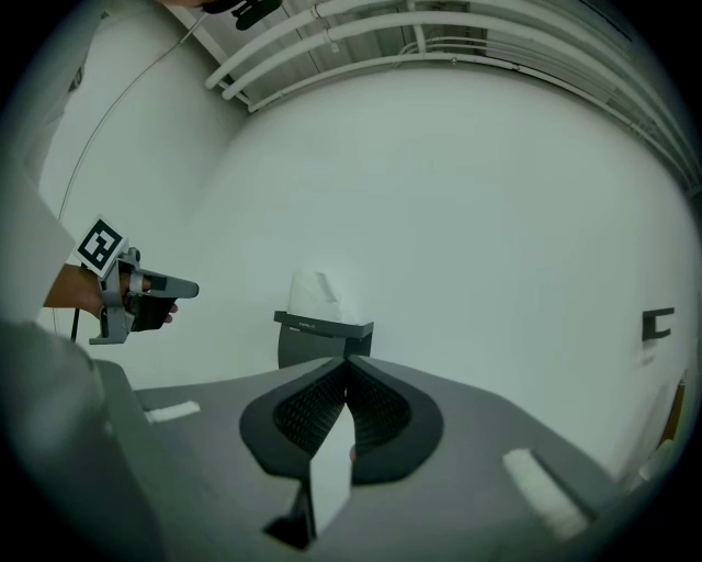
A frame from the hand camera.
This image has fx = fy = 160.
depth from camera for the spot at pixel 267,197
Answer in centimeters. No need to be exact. approximately 57 centimeters
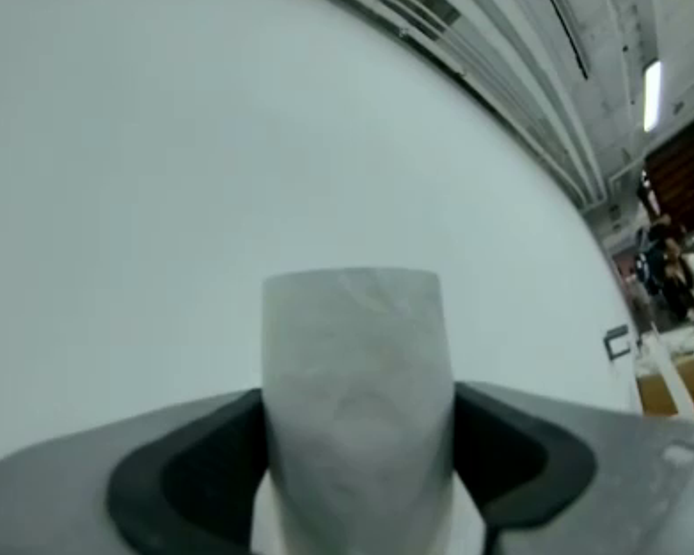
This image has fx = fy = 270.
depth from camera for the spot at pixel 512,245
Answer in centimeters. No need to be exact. approximately 55 centimeters
